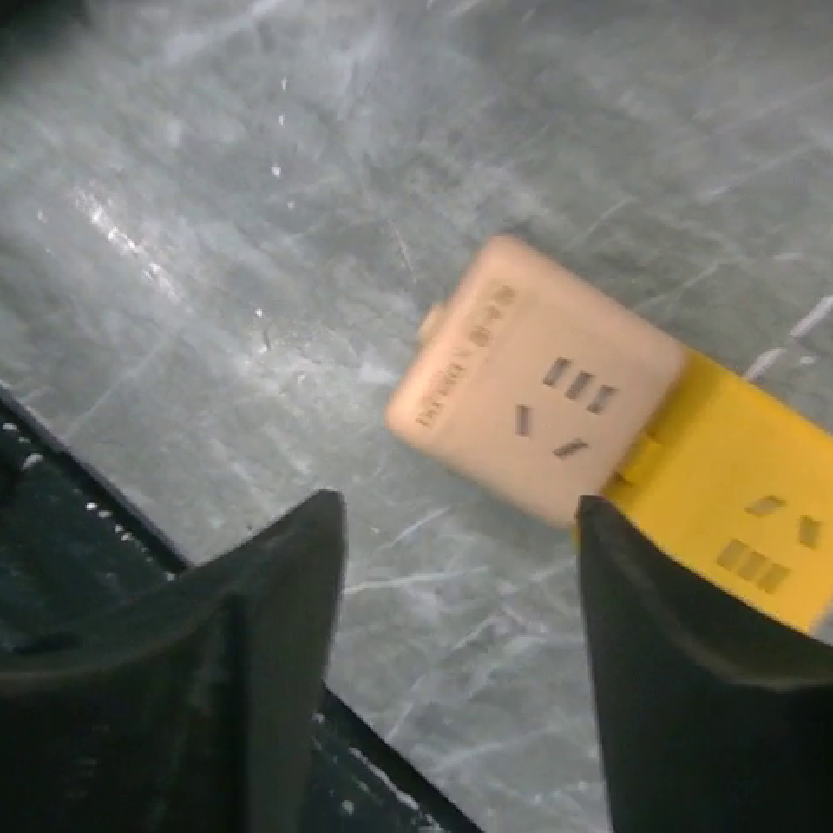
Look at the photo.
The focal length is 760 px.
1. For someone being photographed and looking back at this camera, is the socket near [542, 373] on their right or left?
left
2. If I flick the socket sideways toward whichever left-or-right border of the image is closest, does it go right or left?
right
